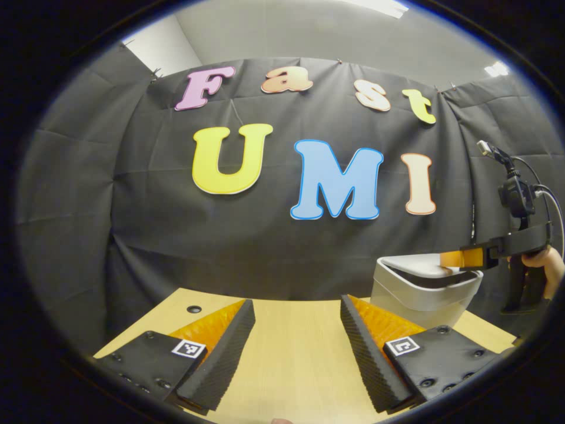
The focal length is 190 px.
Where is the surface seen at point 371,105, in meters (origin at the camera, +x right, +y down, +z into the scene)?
(0.311, -0.439, 0.518)

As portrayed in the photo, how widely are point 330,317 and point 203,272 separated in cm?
43.8

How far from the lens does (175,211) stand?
559 millimetres

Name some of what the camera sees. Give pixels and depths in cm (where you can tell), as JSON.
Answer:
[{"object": "wooden table", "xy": [295, 353], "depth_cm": 32.0}, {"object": "cable", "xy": [548, 194]}, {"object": "white desktop bin", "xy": [422, 291]}]

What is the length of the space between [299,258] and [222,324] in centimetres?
47.8

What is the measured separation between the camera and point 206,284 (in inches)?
22.58

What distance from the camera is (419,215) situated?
1.737 ft

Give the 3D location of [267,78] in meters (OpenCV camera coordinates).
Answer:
(-0.066, -0.568, 0.535)

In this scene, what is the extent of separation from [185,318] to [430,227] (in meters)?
0.883

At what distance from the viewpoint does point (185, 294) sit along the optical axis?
0.566 metres

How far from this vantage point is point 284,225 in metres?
0.549

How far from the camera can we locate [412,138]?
51.8 centimetres

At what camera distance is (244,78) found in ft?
1.764

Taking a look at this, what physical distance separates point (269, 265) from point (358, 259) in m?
0.283

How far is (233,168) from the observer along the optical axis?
21.57 inches
